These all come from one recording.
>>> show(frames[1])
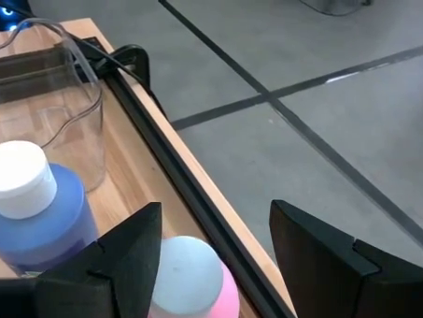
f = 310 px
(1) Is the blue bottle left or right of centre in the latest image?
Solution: Left
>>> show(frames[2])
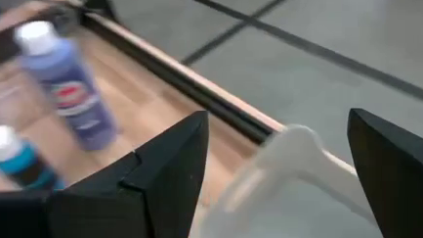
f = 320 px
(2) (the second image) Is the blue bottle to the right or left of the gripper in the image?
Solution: Left
